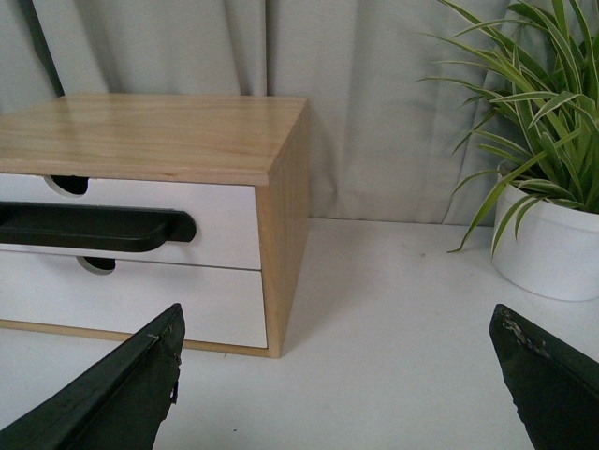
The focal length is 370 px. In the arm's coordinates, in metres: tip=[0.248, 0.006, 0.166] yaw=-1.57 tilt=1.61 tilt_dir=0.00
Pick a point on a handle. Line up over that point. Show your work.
Handle: pixel (94, 227)
Where the gripper would land: below the picture
Offset right in the picture ~ -0.177 m
Offset up in the picture ~ 0.188 m
Picture right, in the arm's axes = (cos(yaw), sin(yaw)) = (cos(-1.57), sin(-1.57)) = (0.001, -1.000)
Picture up, in the arm's axes = (-sin(yaw), cos(yaw)) = (1.000, 0.001)
Move = offset right * picture right + offset up * picture up = -0.177 * (0.001, -1.000) + 0.188 * (1.000, 0.001) = (0.188, 0.177) m
New position = tip + move = (0.248, 0.006) + (0.188, 0.177) = (0.436, 0.183) m
Length of the move = sqrt(0.188**2 + 0.177**2) = 0.258 m
Lined up before the move (within 0.02 m)? 0.258 >= 0.02, so no
